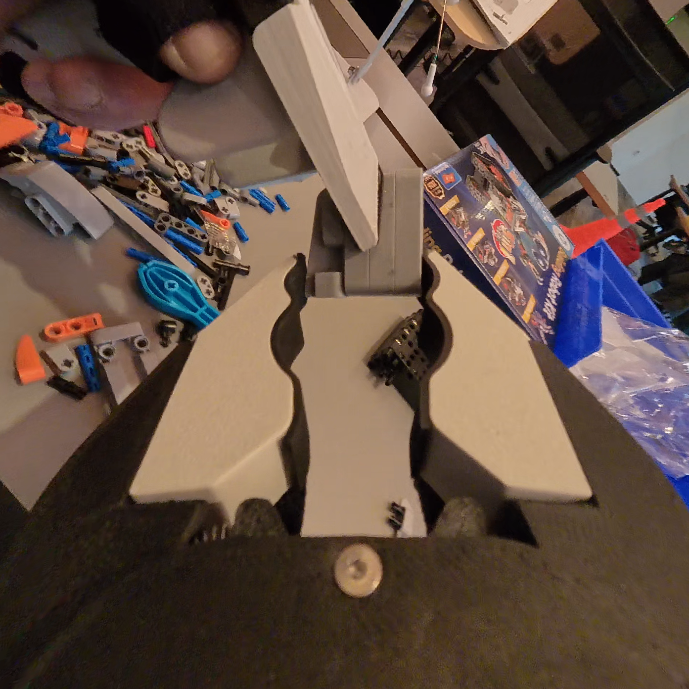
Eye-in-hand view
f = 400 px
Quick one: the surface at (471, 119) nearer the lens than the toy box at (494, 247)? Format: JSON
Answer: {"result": false}
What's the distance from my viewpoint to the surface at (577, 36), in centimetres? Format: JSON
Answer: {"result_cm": 95.5}
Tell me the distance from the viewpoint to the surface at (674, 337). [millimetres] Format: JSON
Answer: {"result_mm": 460}
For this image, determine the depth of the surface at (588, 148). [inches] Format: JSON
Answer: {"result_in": 44.5}
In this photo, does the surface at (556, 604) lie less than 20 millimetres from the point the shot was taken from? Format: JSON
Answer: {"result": false}
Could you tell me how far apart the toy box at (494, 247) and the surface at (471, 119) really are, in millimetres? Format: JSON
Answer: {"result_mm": 1143}
